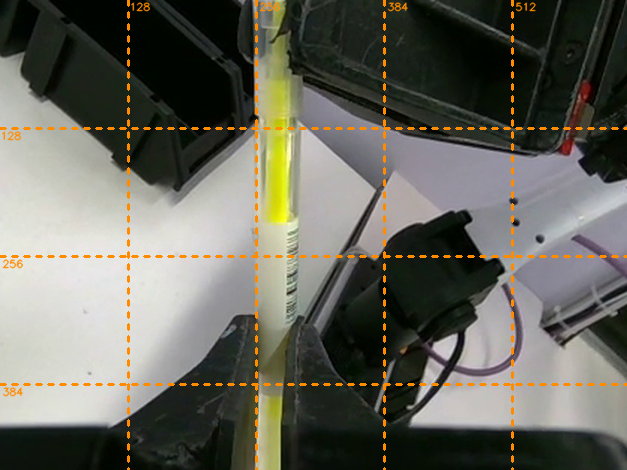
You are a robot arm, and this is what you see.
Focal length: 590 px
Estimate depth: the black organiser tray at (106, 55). 45.1 centimeters.
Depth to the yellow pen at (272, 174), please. 12.3 centimeters or so.
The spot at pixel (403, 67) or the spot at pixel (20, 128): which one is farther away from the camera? Looks like the spot at pixel (20, 128).
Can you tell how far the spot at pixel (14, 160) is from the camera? Looks like 44.2 centimeters.
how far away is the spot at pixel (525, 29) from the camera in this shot Roughly 15.8 centimeters from the viewpoint.
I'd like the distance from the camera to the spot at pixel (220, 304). I'd estimate 47.5 centimeters.
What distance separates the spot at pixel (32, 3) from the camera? 46.6 centimeters or so.
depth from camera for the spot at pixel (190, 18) 64.6 centimeters or so.
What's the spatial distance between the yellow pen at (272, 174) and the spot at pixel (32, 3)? About 43.9 centimeters, straight-line.
